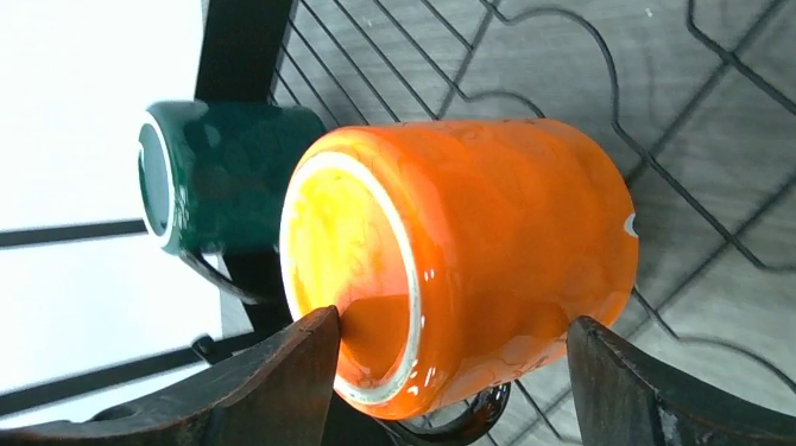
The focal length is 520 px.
Prompt: To touch the orange mug at column 456, row 223, would the camera have to travel farther than the green mug at column 222, row 148 is from it? Answer in JSON.
Response: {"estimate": "no"}

Prompt: If the orange mug at column 456, row 223 were pushed straight away from the green mug at column 222, row 148, which way would it move from the camera's view, right or left? Answer in JSON.
Response: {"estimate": "right"}

Prompt: Of the orange mug at column 456, row 223 or the green mug at column 222, row 148, which one would someone be wrong to call the one on the right in this photo? Answer in JSON.
Response: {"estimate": "the green mug"}

Prompt: Cutting a taut straight cable from the camera to each object, which object, the orange mug at column 456, row 223 or the green mug at column 222, row 148, gets the longer cable? Answer in JSON.
Response: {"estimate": "the green mug"}

